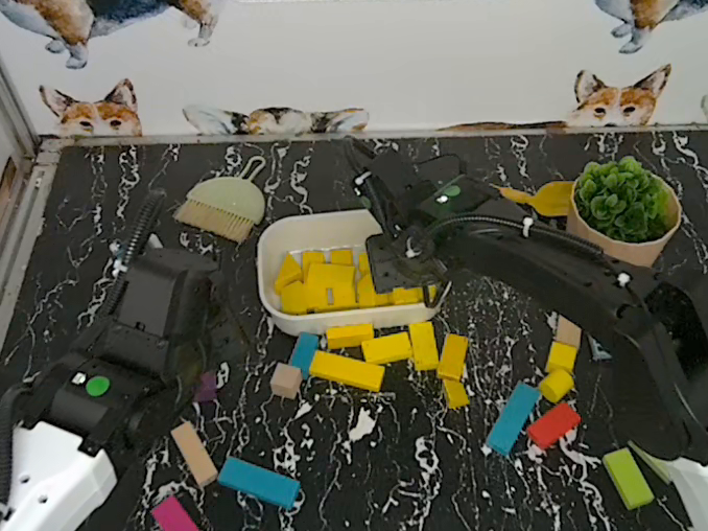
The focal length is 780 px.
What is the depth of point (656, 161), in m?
1.213
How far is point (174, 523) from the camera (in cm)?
85.9
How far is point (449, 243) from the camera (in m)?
0.714
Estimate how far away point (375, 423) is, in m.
0.936
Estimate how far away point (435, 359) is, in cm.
97.9
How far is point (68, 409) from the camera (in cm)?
51.9
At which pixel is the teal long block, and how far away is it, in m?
(265, 484), 0.880 m
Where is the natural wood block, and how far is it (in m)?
(198, 460), 0.898 m
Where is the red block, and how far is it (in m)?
(548, 431), 0.925 m
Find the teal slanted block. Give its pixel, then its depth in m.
(511, 417), 0.929 m
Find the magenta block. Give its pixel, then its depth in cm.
(170, 515), 86.1 cm
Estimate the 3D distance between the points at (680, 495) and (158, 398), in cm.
41.9
